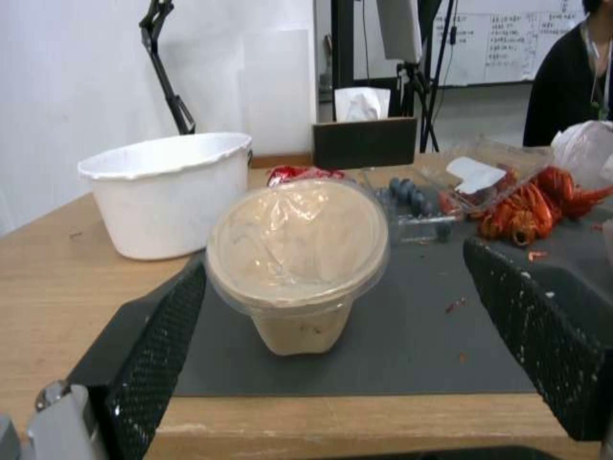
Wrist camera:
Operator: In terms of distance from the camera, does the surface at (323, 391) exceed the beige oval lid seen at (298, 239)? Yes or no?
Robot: no
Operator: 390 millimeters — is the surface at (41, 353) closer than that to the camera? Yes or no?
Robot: yes
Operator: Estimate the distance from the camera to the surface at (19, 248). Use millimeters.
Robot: 446
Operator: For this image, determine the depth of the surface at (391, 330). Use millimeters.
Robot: 254
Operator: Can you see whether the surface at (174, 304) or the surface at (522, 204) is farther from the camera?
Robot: surface at (522, 204)
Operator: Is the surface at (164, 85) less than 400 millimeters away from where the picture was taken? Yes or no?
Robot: no
